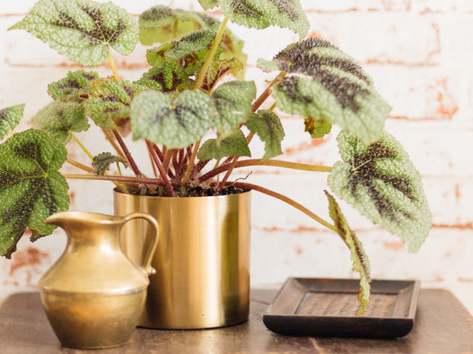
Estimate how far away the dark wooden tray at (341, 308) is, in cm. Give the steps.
Edge pixels: (267, 307), (416, 311)
True size ~ 16.6 cm
Size in the image = sqrt((416 - 267)**2 + (311 - 307)**2) = 149 px
Focal length ~ 1640 px
Distance = focal length * true size / size in the image = 1640 * 16.6 / 149 = 182.7 cm
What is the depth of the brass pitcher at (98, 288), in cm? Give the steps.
Edge pixels: (98, 213), (98, 349)
True size ~ 14.0 cm
Size in the image = 349 - 213 = 136 px
Distance = focal length * true size / size in the image = 1640 * 14.0 / 136 = 168.8 cm
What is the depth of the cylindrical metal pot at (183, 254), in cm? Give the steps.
Edge pixels: (182, 197), (182, 329)
True size ~ 14.2 cm
Size in the image = 329 - 197 = 132 px
Distance = focal length * true size / size in the image = 1640 * 14.2 / 132 = 176.4 cm
